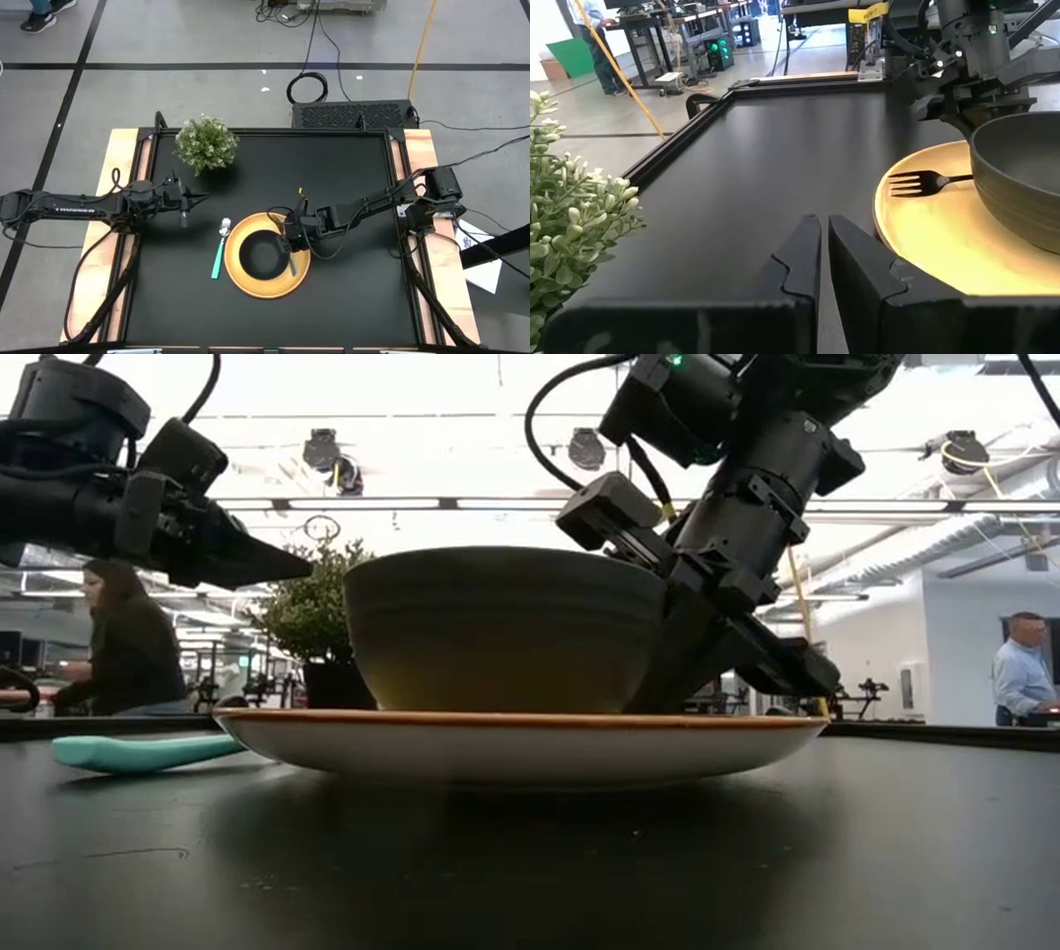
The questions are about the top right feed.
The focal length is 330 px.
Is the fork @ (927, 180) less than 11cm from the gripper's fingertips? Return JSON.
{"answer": false}
